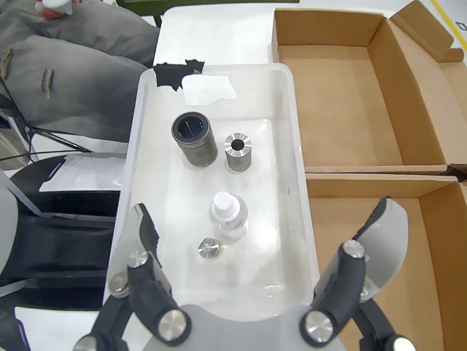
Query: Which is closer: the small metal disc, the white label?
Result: Pretty sure it's the small metal disc.
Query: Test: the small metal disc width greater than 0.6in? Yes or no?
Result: yes
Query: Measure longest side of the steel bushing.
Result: About 2.3in, I think.
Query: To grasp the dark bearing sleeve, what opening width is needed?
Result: Roughly 1.9in.
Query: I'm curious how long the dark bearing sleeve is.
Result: About 3.1in.
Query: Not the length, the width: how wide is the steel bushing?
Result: Close to 1.4in.
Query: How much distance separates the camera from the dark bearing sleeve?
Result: 9.8in from the camera.
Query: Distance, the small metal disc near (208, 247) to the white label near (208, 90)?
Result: roughly 8.6in
